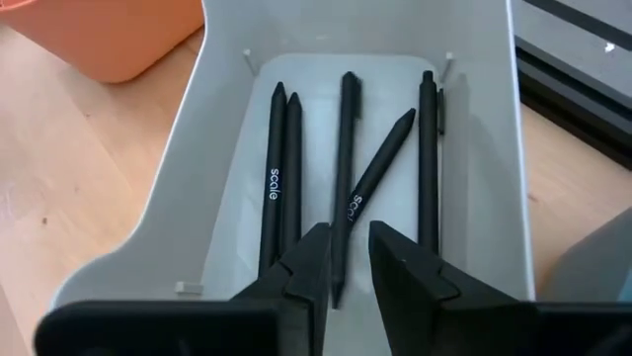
Does the pens at (345, 157) sit beyond the 14 in mark from the camera?
no

What's the camera's distance to pixel (411, 287)? Roughly is fine.
3 in

depth check: pixel (210, 120) vs pixel (39, 201), which is farther
pixel (39, 201)

Is pixel (597, 80) more than 16 in from where the picture was taken?
no

Of the two, pixel (134, 74) and pixel (384, 104), which one is farther back?
pixel (134, 74)

Distance between the pens at (345, 157) and pixel (134, 74) please
Roughly is fine.
7 in

